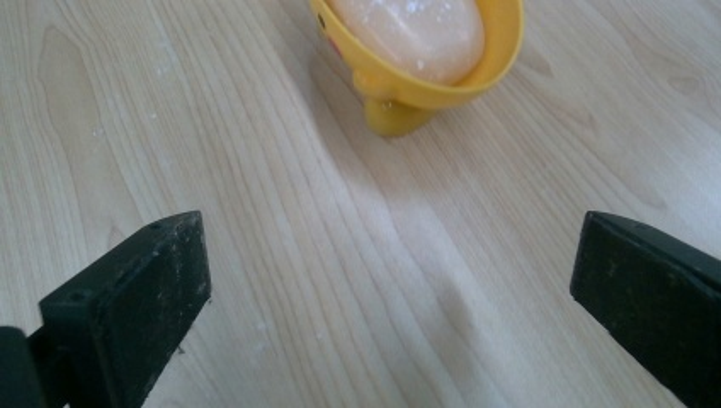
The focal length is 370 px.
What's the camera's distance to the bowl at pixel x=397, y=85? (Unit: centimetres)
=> It's 13.3cm away.
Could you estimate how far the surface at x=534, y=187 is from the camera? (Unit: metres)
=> Roughly 0.170m.
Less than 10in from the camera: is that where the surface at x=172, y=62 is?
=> yep
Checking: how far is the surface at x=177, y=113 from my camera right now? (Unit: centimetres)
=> It's roughly 18.2cm from the lens.
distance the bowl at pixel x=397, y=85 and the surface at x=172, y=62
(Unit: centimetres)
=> 13.1cm
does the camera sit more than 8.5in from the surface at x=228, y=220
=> nope
